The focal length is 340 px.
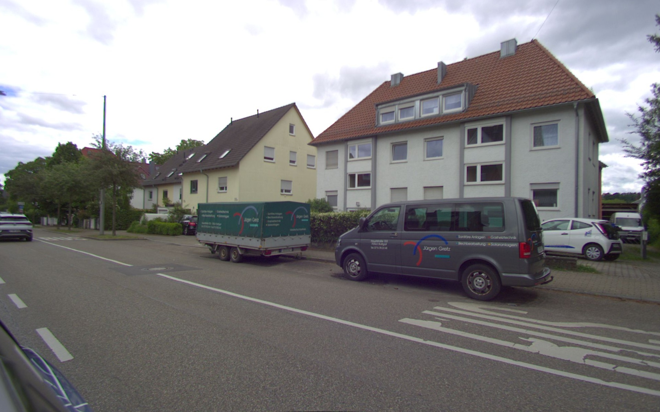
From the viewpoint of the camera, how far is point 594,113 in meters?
16.3

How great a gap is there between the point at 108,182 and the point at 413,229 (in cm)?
2224

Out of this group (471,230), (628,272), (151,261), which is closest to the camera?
(471,230)

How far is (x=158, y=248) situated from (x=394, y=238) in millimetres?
15098

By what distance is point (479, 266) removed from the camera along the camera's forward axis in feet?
21.5

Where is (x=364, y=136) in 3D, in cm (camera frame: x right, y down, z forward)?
(252, -424, 2192)

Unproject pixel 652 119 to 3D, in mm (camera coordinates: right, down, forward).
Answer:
(17970, -4538, 18794)

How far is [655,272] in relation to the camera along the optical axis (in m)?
9.27

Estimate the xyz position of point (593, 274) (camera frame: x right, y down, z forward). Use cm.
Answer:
(668, 168, 854)

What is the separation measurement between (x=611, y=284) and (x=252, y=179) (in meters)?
25.0

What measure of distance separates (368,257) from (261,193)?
73.5 ft

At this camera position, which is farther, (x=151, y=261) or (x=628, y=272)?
(x=151, y=261)

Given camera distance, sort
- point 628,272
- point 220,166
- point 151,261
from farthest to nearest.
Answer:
point 220,166, point 151,261, point 628,272

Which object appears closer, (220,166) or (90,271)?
(90,271)

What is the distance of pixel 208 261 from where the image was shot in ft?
41.1

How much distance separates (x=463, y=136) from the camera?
1799 cm

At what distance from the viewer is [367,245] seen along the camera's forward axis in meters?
8.16

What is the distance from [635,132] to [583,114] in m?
6.84

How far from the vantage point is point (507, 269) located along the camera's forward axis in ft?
20.3

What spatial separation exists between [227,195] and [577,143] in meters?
23.9

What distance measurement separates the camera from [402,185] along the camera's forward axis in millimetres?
20617

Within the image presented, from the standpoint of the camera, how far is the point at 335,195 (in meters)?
24.2

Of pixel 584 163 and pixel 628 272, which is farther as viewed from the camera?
pixel 584 163
